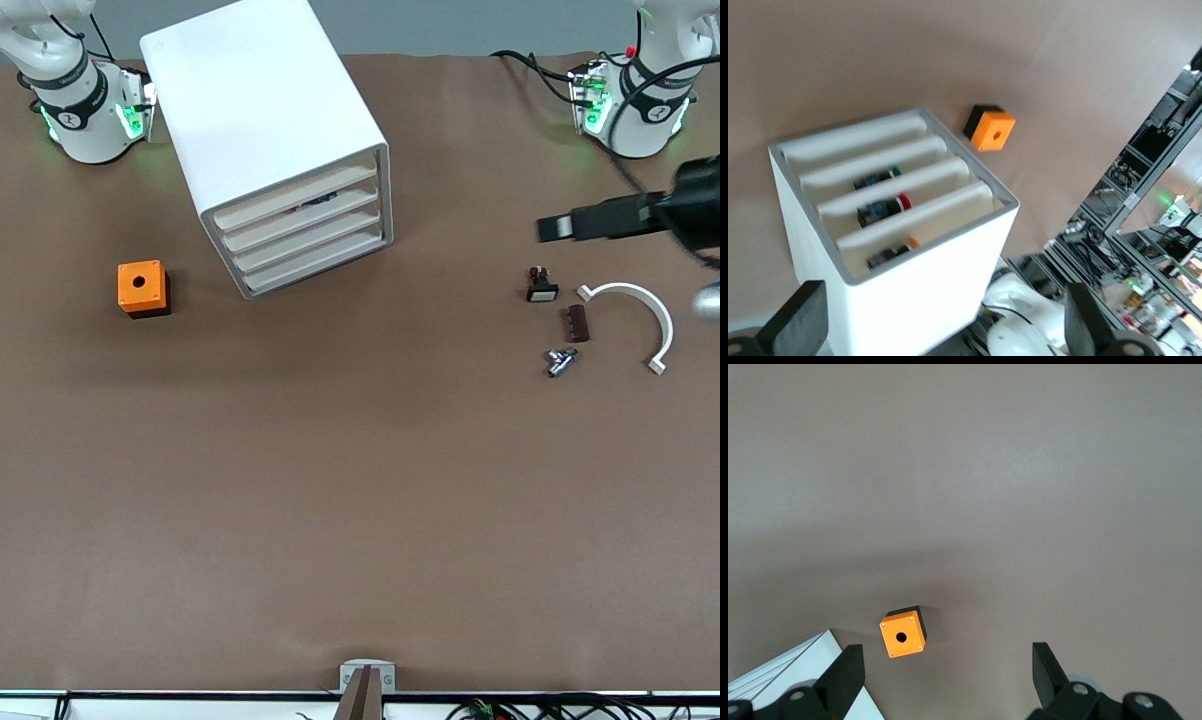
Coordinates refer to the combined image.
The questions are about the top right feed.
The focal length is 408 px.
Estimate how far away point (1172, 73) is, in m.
1.391
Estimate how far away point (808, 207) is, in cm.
54.9
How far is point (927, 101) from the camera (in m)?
0.787
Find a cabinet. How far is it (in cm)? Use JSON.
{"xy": [910, 303], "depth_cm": 59.1}
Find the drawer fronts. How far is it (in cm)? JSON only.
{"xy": [944, 319], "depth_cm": 70.9}
